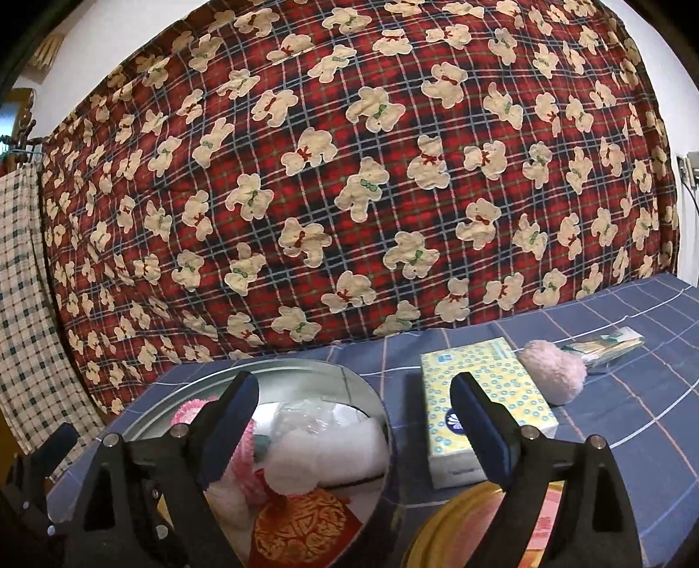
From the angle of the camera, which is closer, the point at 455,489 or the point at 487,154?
the point at 455,489

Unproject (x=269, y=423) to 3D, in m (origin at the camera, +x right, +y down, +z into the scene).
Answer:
(-0.088, 0.152, 0.259)

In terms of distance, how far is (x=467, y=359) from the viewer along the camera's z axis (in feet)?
0.718

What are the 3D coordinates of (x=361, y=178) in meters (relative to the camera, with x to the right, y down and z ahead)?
(0.015, -0.137, 0.333)

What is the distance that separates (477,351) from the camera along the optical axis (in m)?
0.226

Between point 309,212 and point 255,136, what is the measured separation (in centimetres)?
13.9

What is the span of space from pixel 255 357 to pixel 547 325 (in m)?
0.483

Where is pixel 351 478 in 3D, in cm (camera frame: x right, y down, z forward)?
(0.1, 13.4, 15.2)

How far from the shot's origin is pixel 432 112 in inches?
11.72

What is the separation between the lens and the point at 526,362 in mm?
186

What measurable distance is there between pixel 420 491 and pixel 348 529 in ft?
0.243

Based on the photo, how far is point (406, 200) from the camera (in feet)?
1.114

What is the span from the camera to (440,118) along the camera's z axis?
30.0cm

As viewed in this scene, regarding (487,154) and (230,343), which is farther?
(230,343)

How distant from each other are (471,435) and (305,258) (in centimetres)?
32.4

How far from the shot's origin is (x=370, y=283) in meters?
0.377

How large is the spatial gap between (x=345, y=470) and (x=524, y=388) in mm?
144

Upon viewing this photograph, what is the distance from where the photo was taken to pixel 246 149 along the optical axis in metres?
0.328

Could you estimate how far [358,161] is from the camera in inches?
12.78

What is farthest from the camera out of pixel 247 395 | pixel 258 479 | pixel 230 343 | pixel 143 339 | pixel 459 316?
pixel 143 339

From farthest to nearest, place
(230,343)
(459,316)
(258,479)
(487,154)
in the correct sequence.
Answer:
(230,343), (459,316), (487,154), (258,479)

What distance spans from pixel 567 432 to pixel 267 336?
428 mm

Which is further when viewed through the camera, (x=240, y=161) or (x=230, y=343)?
(x=230, y=343)
